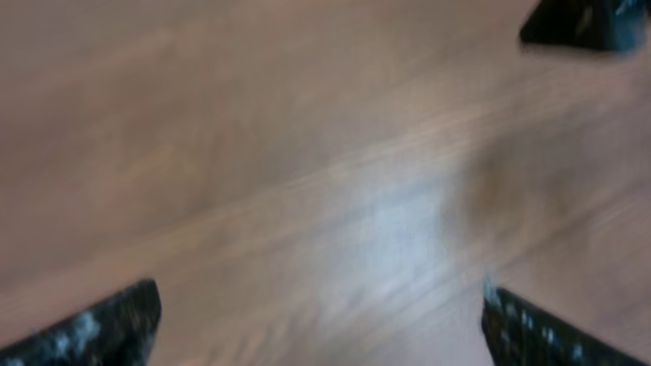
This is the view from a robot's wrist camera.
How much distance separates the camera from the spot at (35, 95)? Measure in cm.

56.0 centimetres

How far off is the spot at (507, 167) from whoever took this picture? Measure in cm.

40.5 centimetres

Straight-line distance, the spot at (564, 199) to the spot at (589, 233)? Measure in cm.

4.4 centimetres

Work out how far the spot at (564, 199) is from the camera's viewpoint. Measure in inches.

15.0 inches

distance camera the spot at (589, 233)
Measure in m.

0.365 metres

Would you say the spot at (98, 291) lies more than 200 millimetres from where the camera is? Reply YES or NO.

YES

